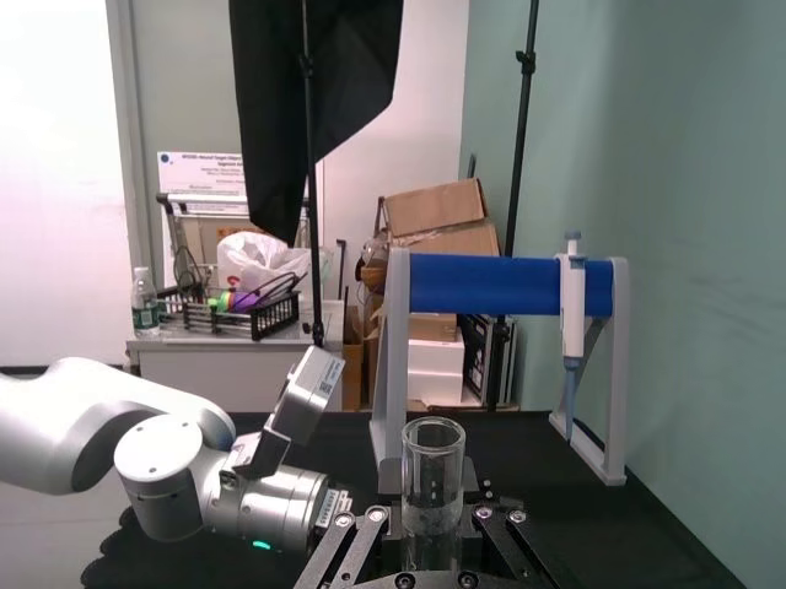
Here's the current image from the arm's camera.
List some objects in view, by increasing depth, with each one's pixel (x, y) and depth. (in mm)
blue and gray rack: [590, 297], 596 mm
black softbox light: [354, 44], 1134 mm
clear plastic water bottle: [144, 296], 1254 mm
black wire basket: [189, 308], 1295 mm
white plastic bag: [247, 261], 1410 mm
brown cardboard box: [478, 238], 1760 mm
white box: [424, 356], 1769 mm
brown cardboard box: [224, 231], 1774 mm
brown cardboard box: [462, 201], 1778 mm
white box: [442, 389], 1796 mm
brown cardboard box: [435, 327], 1799 mm
brown cardboard box: [371, 342], 2175 mm
brown cardboard box: [353, 341], 2350 mm
white printed poster: [178, 172], 2659 mm

